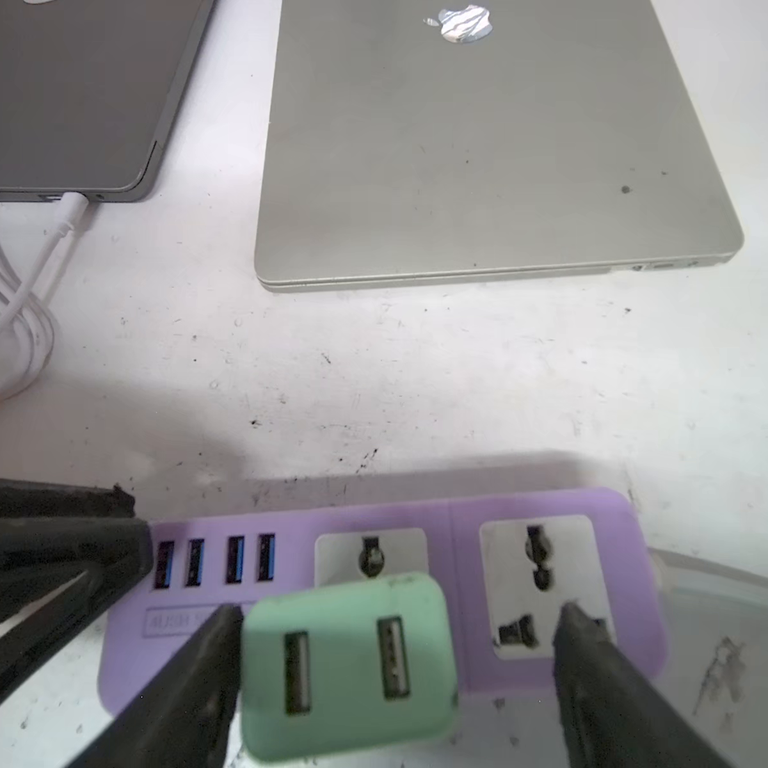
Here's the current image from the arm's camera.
Lining the jaws up with the silver laptop seen at (513, 153) requires a translation of 57 millimetres to the right and 87 millimetres up.
From the hand's current position, the purple power strip is to the left.
Measured at the fingertips, my distance to the green charger is 21 millimetres.
Seen from the camera, the silver laptop seen at (513, 153) lies at a depth of 208 millimetres.
The along-axis distance from the fingertips to the purple power strip works out to 20 millimetres.
